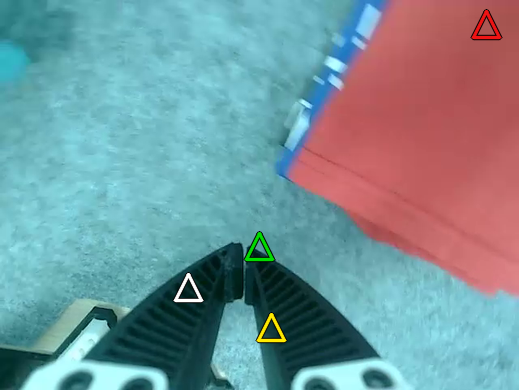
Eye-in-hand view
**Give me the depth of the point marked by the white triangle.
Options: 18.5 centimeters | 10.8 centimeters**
10.8 centimeters

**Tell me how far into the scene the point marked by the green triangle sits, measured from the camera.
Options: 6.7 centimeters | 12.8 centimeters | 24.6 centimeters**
24.6 centimeters

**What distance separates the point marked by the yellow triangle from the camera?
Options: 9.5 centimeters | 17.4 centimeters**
9.5 centimeters

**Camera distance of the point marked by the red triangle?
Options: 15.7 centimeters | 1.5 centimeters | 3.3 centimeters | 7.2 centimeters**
15.7 centimeters

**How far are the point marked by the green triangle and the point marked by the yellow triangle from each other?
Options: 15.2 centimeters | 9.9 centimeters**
15.2 centimeters

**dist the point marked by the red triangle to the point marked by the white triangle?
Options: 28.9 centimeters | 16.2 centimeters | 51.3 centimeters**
16.2 centimeters

